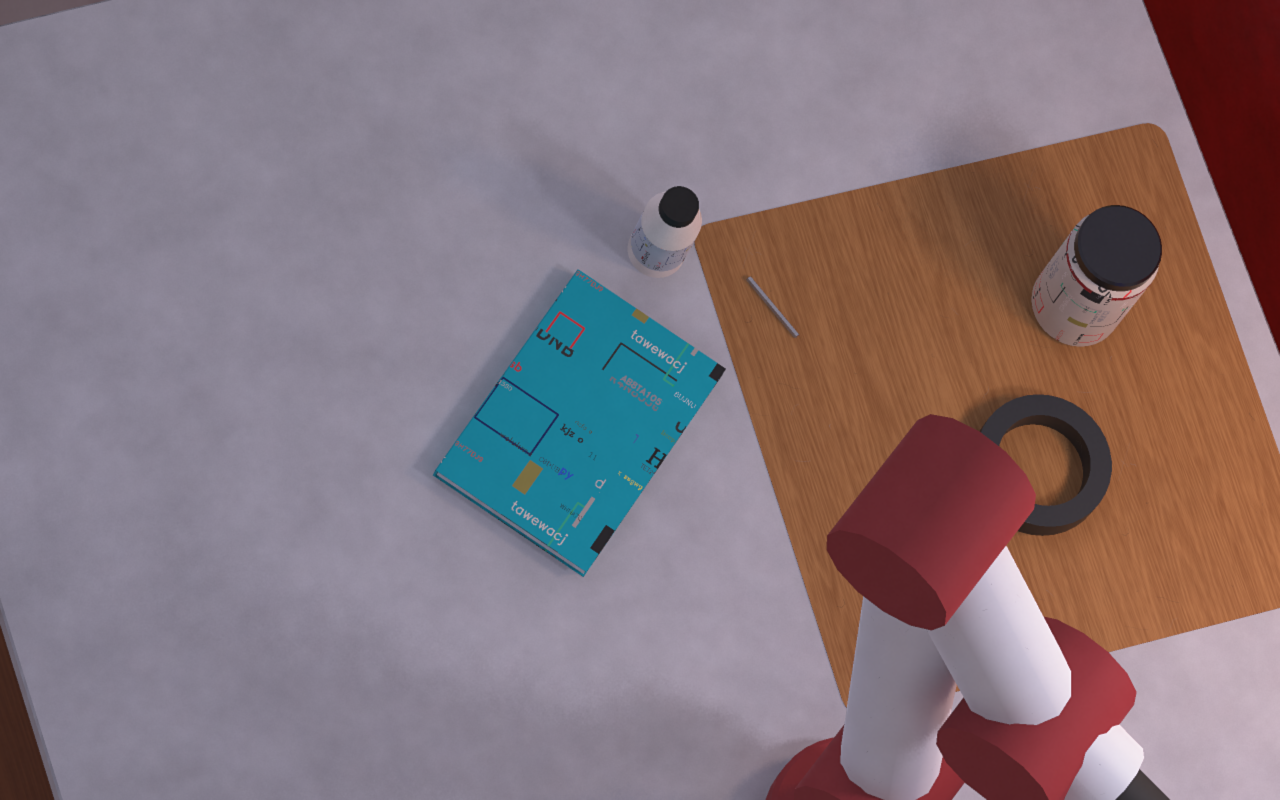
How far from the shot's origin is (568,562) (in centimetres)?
391.4

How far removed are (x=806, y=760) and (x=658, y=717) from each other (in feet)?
0.396

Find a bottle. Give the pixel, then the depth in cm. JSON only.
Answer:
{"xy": [665, 232], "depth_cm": 393.4}

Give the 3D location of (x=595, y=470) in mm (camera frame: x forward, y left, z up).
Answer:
(3931, 35, -55)

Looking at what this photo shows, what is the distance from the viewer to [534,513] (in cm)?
391.1

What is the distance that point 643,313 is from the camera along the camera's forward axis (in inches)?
156.76

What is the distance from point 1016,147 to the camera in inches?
161.58

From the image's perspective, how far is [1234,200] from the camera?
4.781 m

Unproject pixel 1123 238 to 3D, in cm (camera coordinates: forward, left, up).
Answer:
(393.9, -37.9, 12.6)

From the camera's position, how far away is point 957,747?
11.408 feet

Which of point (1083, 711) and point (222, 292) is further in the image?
point (222, 292)

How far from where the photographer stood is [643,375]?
3965 millimetres

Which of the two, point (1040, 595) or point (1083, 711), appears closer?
point (1083, 711)

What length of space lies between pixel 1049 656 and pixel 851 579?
0.162 m

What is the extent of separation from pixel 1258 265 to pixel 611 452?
1.041 meters

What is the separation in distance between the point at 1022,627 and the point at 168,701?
759 millimetres

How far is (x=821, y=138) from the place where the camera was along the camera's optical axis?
407.5 cm
